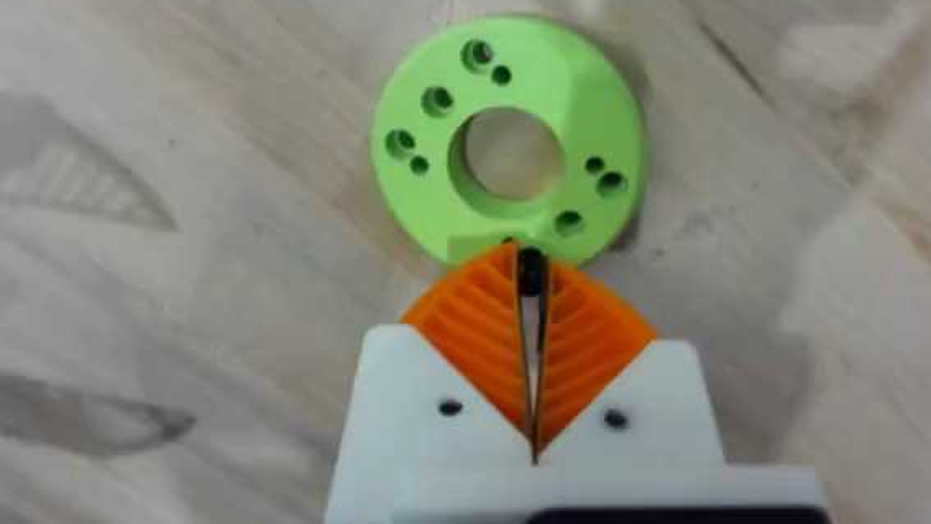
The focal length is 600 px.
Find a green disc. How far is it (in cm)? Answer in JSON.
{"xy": [516, 63], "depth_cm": 18.2}
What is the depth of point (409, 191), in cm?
20.3
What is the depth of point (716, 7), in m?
0.190
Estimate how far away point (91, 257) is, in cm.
24.8
